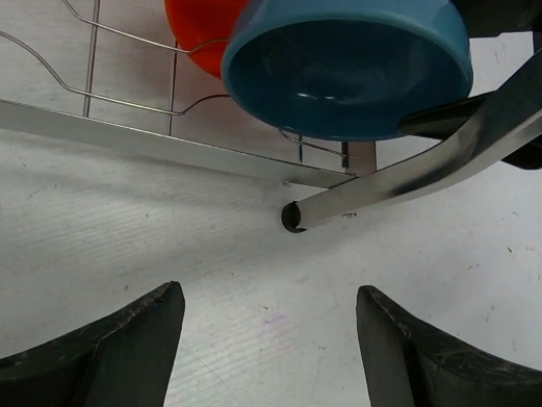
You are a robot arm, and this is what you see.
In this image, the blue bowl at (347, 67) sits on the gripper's right.
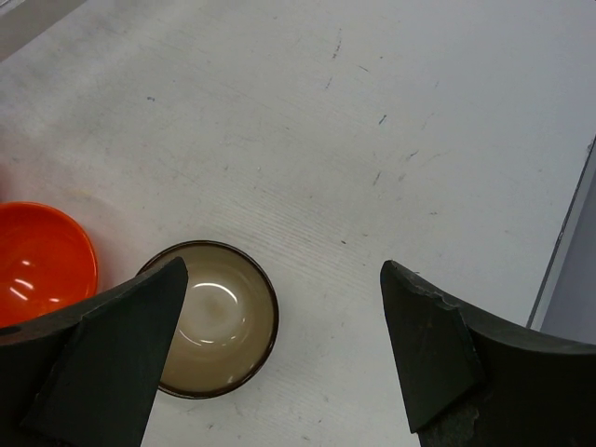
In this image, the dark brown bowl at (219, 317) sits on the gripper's left.
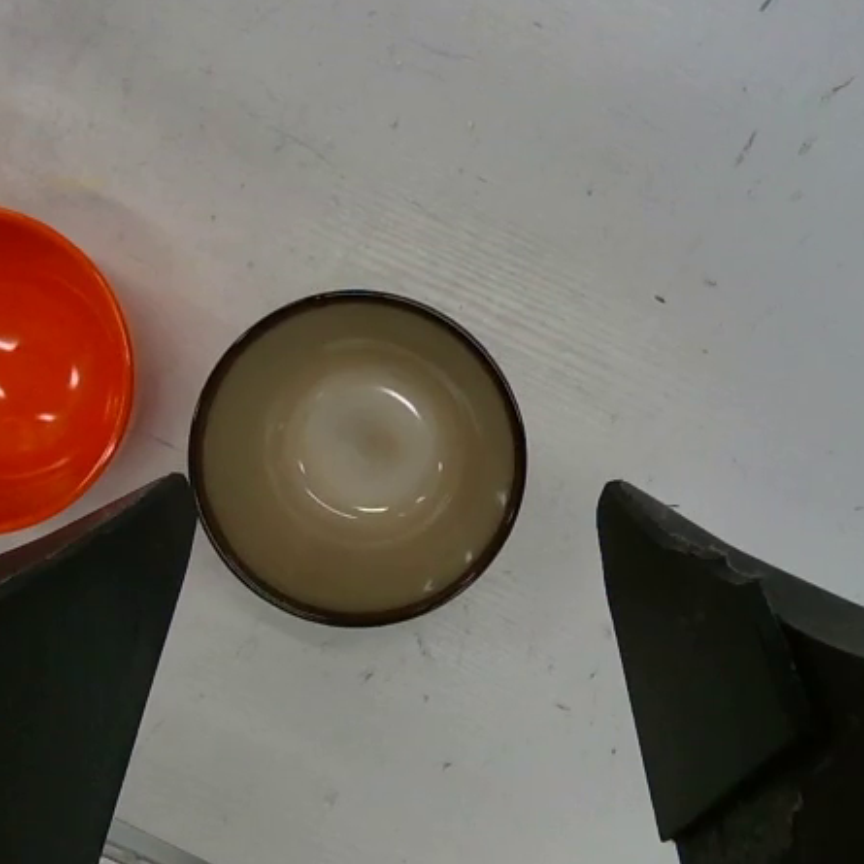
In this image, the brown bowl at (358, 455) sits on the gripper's left.
